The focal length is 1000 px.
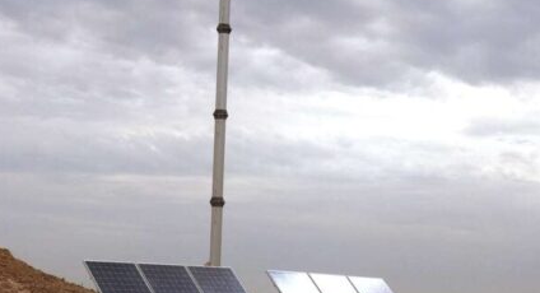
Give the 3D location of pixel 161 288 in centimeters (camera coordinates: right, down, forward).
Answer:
(-183, 238, 1673)

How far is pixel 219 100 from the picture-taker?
21.6 meters

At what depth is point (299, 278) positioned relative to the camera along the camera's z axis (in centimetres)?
1934

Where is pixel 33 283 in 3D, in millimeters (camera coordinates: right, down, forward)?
(-8053, 4671, 33786)

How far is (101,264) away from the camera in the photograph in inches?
641

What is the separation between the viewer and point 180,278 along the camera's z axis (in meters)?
17.4

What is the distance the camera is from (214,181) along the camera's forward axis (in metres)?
21.5

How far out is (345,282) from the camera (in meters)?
20.5

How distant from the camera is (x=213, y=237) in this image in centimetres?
2139

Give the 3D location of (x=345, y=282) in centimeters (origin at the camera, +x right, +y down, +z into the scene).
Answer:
(153, 275, 2045)

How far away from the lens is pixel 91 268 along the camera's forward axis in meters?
16.0

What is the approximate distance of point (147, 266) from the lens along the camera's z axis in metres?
17.1
